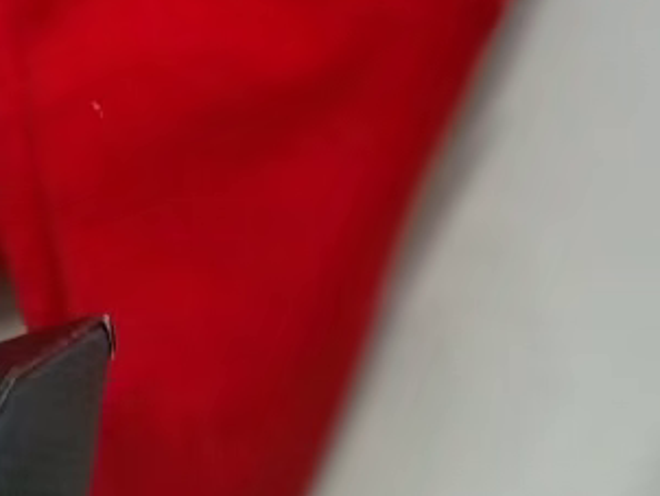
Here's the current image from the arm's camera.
### Please determine whether the spot at 53,479 is closer to the camera than the spot at 22,88.
A. Yes
B. No
A.

### From where this photo was taken, how far away is the spot at 374,31?
A. 93 mm
B. 63 mm
C. 139 mm
D. 42 mm
C.

### What's the z-distance of the spot at 269,184 from the camera?
A. 130 mm
B. 29 mm
C. 61 mm
A.

### I want to know how far the spot at 169,51 is from the camera.
A. 80 mm
B. 134 mm
B.

